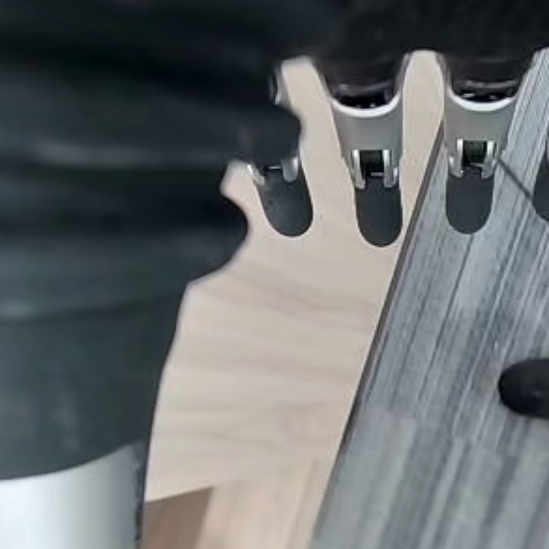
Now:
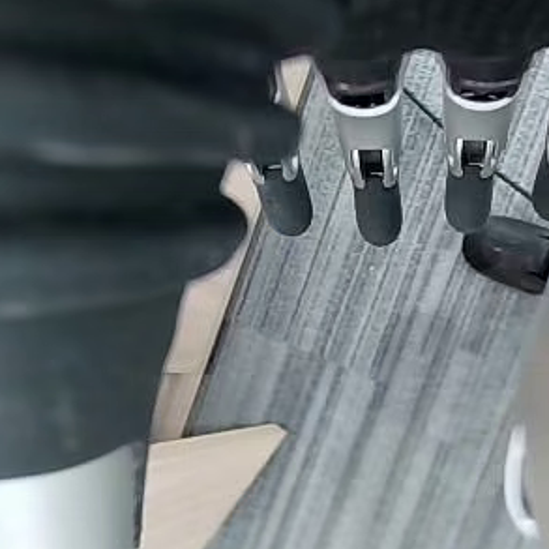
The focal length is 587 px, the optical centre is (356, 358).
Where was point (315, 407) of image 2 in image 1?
[445, 482]
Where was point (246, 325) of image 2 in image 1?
[376, 404]
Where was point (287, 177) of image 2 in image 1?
on the gripper
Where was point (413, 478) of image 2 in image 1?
out of view
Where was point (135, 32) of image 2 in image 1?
on the gripper
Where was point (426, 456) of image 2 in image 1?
out of view
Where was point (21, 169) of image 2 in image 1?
on the gripper
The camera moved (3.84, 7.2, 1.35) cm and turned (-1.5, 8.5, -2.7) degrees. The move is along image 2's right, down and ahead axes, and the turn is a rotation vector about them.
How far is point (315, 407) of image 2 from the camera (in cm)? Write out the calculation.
In image 1: (445, 482)
Lens distortion: small
Without the rotation = (445, 482) rotated by (1.5, -8.5, 2.7) degrees = (352, 467)
Shift in y = 467 - 407 = 60 px
Pixels from centre = 467 - 358 = 109 px
Depth = (focal length * move down - pixels from centre * move ahead) / shift = (587 * 7.2 - 109 * 1.35) / 60 = (4226.4 - 147.15) / 60 = 4079.25 / 60 = 68.0 cm
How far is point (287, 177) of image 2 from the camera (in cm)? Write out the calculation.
In image 1: it moves with the camera, so can't triangulate
Depth ~ 16.2 cm
